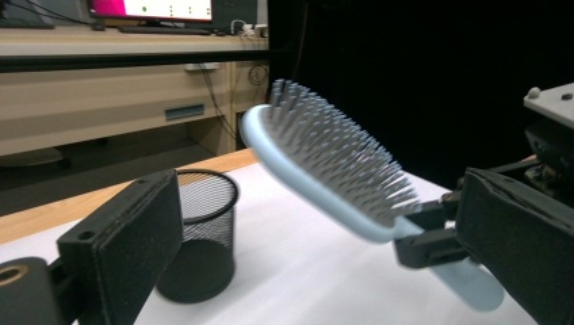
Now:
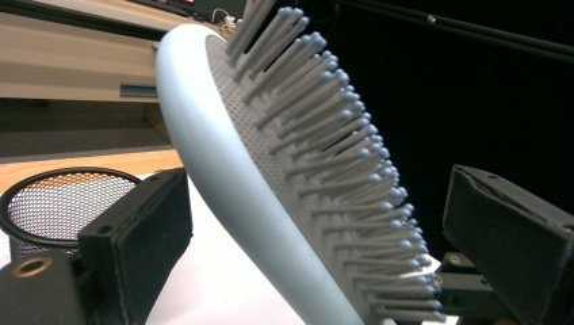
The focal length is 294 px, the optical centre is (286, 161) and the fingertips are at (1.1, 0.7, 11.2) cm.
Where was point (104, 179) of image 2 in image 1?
[207, 177]
